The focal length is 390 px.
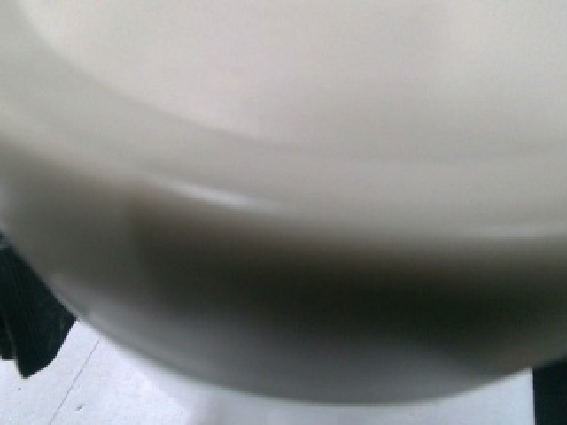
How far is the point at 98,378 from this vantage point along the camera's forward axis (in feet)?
0.562

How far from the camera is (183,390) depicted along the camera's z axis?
0.566ft

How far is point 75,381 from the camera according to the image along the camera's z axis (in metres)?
0.169

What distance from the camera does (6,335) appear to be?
2.92 inches

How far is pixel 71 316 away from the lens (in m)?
0.087

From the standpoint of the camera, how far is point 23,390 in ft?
0.541

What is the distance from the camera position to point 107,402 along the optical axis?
16.6cm

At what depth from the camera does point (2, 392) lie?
163 mm
